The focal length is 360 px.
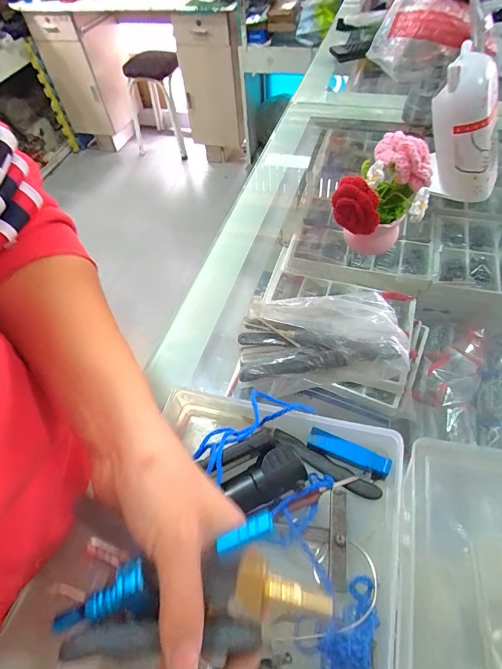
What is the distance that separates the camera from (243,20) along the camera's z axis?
141.6 cm

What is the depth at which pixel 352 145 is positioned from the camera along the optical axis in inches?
35.09

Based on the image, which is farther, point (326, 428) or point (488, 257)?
point (488, 257)

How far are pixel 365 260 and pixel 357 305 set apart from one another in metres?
0.36

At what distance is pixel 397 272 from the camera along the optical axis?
602 mm

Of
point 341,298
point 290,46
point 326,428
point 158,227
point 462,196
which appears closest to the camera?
point 326,428

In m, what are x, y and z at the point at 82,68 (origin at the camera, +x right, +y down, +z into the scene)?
(-0.796, -1.256, 1.712)

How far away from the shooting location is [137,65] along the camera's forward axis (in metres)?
1.90

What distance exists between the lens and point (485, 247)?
0.61 metres

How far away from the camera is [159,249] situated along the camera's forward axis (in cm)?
231.3

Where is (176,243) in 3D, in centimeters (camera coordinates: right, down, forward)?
(-46.5, -56.8, 225.4)

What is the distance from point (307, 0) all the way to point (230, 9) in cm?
47.8

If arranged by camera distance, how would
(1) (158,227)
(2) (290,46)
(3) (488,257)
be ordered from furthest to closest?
(1) (158,227) → (2) (290,46) → (3) (488,257)

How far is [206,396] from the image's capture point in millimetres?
291

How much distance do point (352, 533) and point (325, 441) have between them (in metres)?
0.06

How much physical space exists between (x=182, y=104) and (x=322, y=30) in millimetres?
730

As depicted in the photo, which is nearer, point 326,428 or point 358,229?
point 326,428

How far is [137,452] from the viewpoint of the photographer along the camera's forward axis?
0.18 metres

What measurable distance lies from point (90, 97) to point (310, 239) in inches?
71.76

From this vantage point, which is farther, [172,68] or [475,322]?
[172,68]

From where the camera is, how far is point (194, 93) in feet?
5.64

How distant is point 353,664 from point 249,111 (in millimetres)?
2061

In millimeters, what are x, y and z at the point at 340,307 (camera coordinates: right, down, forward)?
(78, -24, 316)
